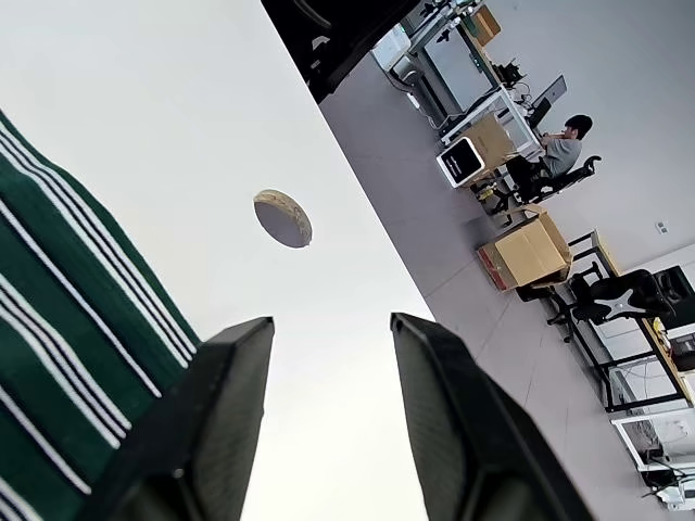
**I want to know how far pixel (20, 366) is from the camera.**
around 123 millimetres

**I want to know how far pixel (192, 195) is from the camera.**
around 212 millimetres

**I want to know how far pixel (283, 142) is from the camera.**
around 295 millimetres

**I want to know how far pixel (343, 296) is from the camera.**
around 268 millimetres

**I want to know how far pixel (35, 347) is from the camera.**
around 128 millimetres

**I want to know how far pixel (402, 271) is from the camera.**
around 343 millimetres

